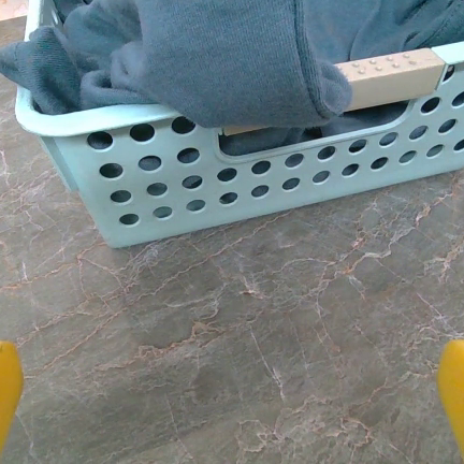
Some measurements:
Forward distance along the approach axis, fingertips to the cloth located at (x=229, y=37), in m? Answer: 0.034
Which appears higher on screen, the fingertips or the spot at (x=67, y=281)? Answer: the spot at (x=67, y=281)
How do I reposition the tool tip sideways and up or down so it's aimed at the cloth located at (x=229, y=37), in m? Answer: left by 0.000; up by 0.065
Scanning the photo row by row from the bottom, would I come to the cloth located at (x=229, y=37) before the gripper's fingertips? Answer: no
